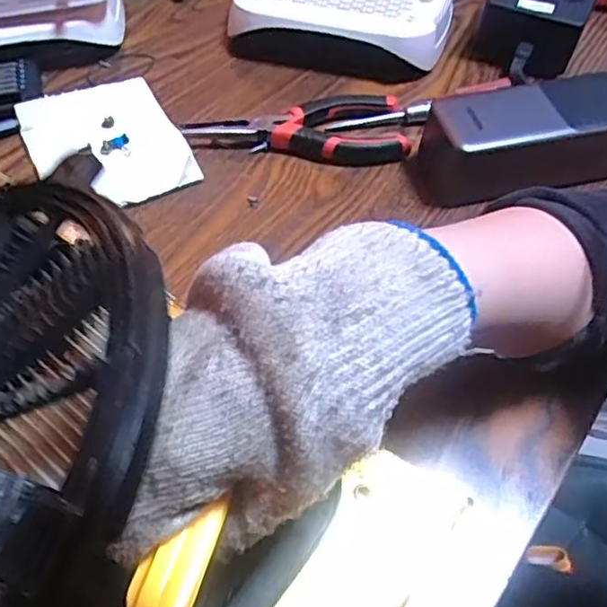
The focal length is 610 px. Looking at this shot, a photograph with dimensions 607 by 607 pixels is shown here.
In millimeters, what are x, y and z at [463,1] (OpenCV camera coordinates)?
(140, -266, 552)

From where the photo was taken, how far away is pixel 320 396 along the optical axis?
18.2cm

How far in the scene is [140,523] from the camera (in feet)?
0.605

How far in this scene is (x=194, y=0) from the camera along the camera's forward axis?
54.2 cm

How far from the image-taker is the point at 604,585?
495mm

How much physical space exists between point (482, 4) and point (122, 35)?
314 millimetres

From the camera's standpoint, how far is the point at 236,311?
7.47 inches

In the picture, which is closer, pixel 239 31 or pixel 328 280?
pixel 328 280

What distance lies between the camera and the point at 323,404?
18.3 cm

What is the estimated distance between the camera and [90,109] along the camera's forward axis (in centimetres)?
44.5

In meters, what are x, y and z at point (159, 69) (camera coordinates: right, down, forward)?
(-0.116, -0.188, 0.483)

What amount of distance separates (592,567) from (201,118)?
1.534 ft

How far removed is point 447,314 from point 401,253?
0.024 meters

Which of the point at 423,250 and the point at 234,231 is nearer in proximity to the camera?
the point at 423,250

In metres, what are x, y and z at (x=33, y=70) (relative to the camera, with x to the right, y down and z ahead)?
(-0.212, -0.183, 0.462)

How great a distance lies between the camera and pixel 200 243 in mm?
393

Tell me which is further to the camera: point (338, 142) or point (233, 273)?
point (338, 142)

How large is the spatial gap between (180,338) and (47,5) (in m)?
0.360

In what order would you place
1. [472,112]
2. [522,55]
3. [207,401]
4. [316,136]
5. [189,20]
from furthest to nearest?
[189,20]
[522,55]
[316,136]
[472,112]
[207,401]

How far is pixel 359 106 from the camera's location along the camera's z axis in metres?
0.453

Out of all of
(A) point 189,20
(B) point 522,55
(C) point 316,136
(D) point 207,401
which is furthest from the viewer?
(A) point 189,20

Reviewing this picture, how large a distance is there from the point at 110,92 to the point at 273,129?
133 millimetres
